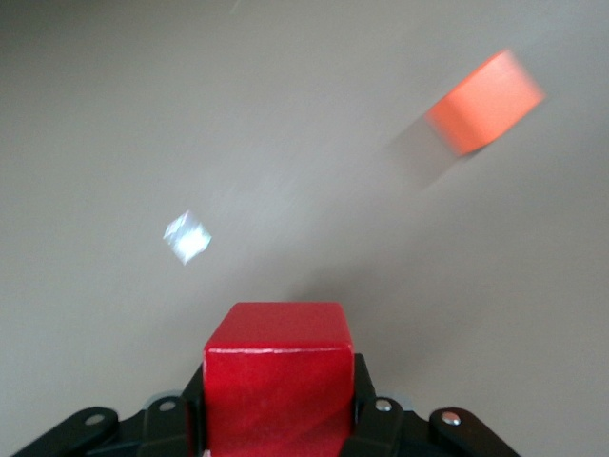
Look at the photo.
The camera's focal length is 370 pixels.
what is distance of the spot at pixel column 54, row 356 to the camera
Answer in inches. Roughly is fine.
Looks like 12 inches.

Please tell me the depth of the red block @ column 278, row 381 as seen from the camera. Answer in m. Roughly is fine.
About 0.12 meters.

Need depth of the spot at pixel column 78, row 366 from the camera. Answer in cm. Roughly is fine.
I'd say 30 centimeters.

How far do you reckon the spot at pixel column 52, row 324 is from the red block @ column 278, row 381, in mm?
264 millimeters

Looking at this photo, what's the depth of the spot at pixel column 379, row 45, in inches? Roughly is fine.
Its depth is about 12 inches.

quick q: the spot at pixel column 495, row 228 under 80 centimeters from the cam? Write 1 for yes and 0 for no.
1

